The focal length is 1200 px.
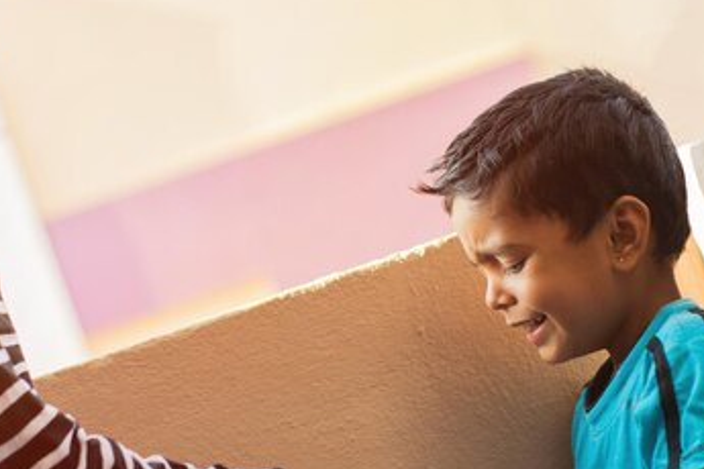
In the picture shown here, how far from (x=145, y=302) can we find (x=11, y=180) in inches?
40.0

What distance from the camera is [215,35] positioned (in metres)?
7.05

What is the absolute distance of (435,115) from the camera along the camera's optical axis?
713cm

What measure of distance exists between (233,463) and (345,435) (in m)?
0.12

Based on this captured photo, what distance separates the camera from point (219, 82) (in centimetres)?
711

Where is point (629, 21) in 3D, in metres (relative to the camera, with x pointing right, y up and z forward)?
(1.54, 1.18, 6.67)

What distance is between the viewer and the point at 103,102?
6.88 meters

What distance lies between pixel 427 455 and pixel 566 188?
0.34 m

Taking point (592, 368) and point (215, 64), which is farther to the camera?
point (215, 64)

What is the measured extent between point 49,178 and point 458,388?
575 centimetres

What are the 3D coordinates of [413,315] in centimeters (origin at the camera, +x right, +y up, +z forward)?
(6, -9, 127)

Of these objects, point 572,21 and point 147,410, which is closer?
point 147,410

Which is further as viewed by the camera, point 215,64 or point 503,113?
point 215,64

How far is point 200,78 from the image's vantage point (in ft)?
23.3

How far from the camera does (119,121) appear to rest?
6.92 meters

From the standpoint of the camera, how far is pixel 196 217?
694 cm

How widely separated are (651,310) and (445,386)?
0.79ft

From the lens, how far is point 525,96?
47.7 inches

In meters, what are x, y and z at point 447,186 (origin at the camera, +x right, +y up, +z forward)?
(0.10, 0.05, 1.20)

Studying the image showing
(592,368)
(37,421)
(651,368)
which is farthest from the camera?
(592,368)

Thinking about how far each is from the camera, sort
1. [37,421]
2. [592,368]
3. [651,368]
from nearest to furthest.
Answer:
[37,421], [651,368], [592,368]

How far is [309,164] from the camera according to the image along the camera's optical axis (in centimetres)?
707

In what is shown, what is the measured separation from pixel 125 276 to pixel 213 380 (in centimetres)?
584
